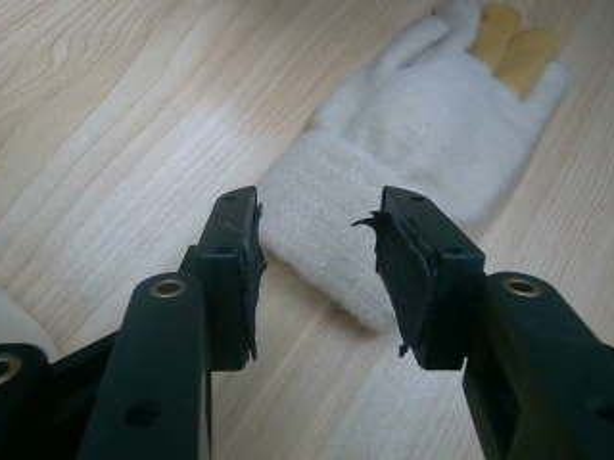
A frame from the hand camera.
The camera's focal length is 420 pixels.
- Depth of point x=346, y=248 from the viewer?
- About 151 millimetres.
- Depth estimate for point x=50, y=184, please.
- About 164 millimetres.
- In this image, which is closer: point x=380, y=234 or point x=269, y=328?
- Point x=380, y=234.
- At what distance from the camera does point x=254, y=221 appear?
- About 100 millimetres.
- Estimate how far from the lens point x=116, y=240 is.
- About 158 millimetres.
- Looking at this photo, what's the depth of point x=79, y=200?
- About 162 millimetres.
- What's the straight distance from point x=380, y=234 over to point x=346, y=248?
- About 41 millimetres.
